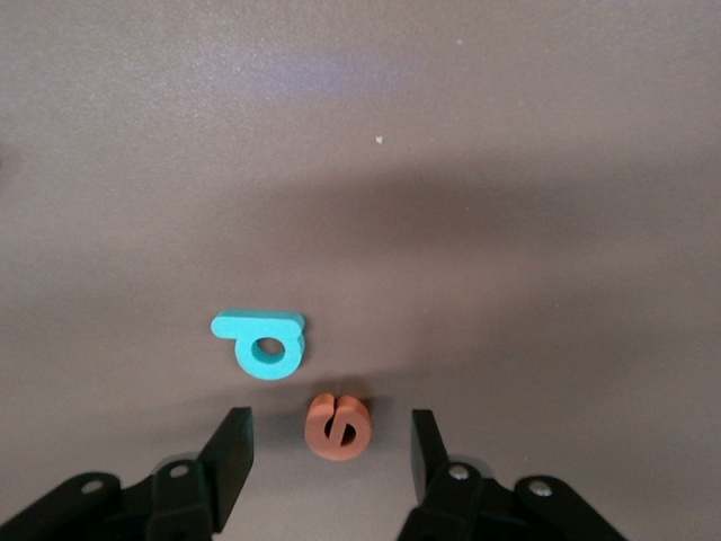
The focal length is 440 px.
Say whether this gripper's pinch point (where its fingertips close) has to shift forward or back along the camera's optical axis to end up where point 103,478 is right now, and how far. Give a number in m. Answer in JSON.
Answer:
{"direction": "back", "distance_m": 0.055}

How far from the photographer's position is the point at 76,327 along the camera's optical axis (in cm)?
16.1

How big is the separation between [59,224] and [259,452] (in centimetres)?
11.4

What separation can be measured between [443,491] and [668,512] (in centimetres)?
14.9

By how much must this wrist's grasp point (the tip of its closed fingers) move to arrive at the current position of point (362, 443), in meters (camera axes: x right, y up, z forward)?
(0.010, -0.006, 0.003)

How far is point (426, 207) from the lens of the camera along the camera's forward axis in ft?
0.492

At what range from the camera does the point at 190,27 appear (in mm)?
134

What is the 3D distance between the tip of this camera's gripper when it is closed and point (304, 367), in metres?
0.026

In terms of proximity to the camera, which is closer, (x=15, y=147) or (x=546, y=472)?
(x=15, y=147)

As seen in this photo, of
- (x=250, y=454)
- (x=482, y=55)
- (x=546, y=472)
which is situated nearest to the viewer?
(x=482, y=55)

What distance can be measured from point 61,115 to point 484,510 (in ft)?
0.563

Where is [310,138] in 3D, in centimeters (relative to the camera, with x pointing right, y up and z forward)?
(-1.7, 4.4, 14.4)

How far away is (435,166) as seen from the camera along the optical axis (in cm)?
14.6

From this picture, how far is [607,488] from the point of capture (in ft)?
0.605

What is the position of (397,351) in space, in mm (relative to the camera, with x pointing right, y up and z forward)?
(13, -30, 165)

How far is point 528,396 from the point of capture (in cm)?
17.1

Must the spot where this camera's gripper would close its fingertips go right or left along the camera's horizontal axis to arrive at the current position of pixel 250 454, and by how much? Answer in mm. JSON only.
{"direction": "left", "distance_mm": 30}

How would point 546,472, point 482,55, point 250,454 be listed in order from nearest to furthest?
1. point 482,55
2. point 250,454
3. point 546,472

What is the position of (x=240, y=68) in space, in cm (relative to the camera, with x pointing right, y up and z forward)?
(-3.9, 6.5, 13.8)

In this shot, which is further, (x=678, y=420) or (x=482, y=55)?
(x=678, y=420)

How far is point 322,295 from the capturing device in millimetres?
158

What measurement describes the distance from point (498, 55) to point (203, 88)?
0.311 feet

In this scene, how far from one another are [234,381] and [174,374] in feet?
0.077

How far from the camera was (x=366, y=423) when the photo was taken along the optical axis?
0.543ft

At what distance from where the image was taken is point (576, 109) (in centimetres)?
14.2

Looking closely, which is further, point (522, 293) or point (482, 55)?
point (522, 293)

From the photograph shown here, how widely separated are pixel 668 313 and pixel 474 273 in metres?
0.076
